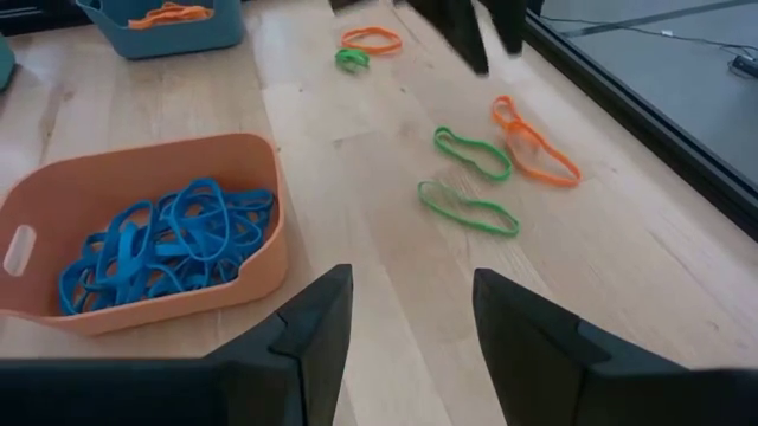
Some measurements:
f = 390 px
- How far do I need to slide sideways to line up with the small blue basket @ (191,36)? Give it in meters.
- Left by 0.213 meters.
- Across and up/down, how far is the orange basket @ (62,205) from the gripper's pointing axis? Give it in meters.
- Left by 0.214 meters / down by 0.024 meters.
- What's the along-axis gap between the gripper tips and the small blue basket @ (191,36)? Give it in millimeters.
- Approx. 351 millimeters.
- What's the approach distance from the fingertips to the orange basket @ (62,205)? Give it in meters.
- Approx. 0.133 meters.
